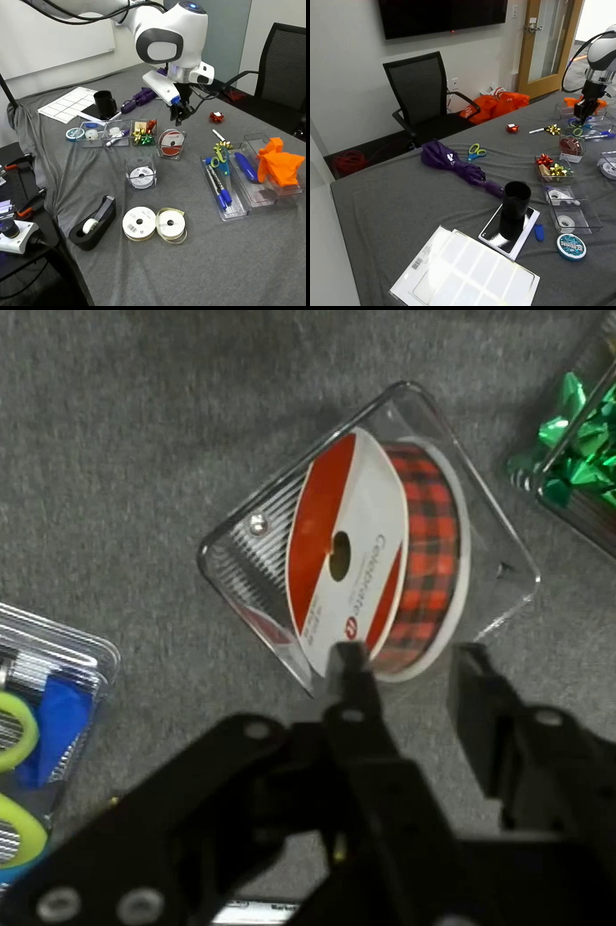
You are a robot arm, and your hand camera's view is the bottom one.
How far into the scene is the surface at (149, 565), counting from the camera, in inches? Looks like 11.9 inches.
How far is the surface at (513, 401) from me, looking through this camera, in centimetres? Somewhere near 30.8 centimetres.
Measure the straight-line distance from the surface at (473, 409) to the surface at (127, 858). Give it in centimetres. About 27.4 centimetres, straight-line.
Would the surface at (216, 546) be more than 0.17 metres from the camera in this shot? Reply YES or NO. YES.
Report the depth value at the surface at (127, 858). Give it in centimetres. It's roughly 8.8 centimetres from the lens.
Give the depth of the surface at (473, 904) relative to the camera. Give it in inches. Roughly 2.9 inches from the viewpoint.
